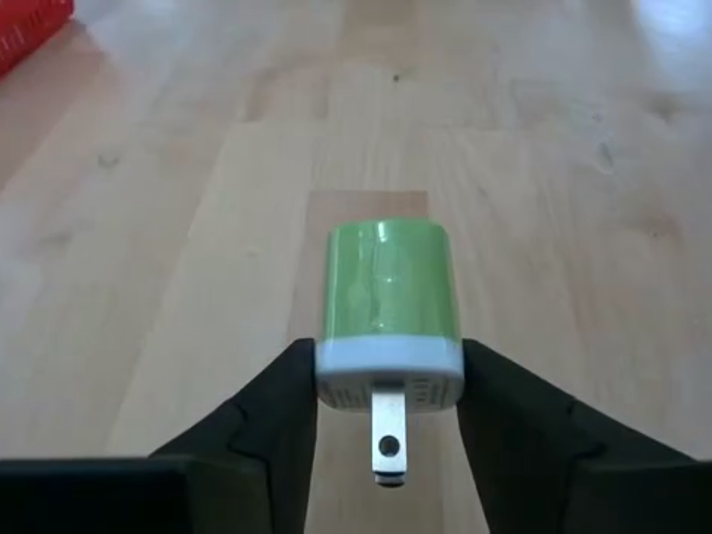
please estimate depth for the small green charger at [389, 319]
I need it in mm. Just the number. 85
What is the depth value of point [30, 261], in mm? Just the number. 179
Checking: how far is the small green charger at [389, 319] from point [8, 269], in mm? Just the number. 167
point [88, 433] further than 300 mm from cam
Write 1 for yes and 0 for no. 0
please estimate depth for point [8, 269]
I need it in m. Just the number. 0.177
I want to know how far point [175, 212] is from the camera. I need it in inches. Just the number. 7.7
